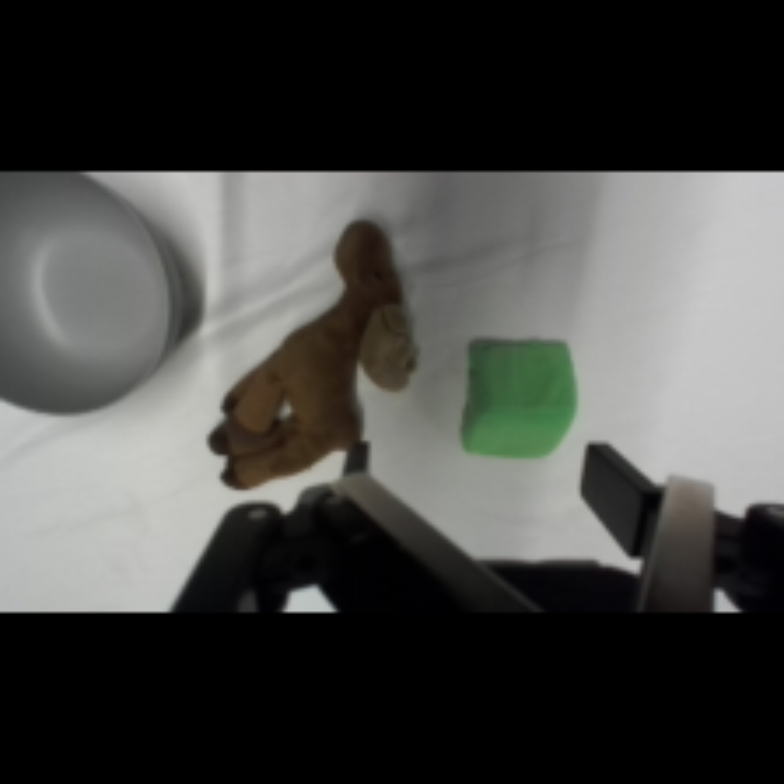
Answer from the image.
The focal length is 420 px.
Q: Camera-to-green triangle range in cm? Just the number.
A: 31.8
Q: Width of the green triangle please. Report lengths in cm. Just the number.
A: 8.0
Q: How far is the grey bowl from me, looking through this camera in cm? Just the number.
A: 34.0
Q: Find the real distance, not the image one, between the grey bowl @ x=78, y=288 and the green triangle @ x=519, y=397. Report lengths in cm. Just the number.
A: 35.9
